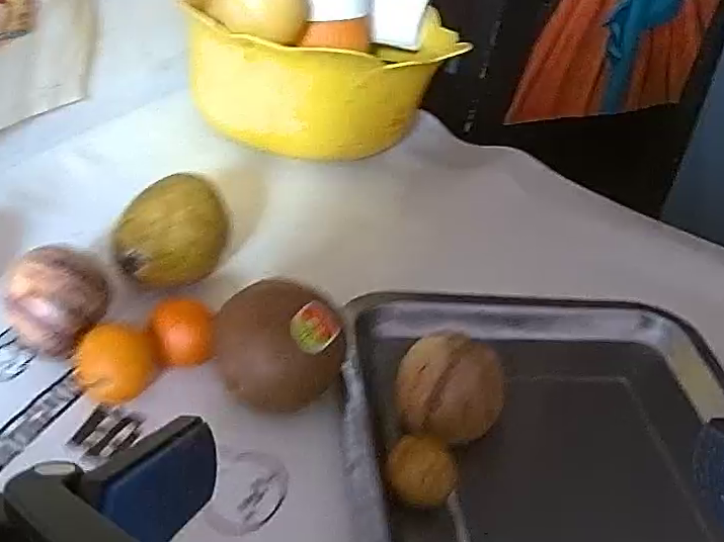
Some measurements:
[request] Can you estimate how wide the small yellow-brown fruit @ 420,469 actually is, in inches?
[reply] 1.1 in or so.
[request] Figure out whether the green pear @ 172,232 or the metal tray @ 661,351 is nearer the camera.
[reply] The green pear is in front.
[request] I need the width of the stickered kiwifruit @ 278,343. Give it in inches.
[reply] About 2.1 in, judging by the image.
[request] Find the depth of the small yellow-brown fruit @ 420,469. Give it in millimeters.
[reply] Depth: 277 mm.
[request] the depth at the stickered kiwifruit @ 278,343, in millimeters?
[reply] 289 mm.
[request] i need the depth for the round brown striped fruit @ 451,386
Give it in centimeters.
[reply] It's roughly 30.6 cm from the lens.
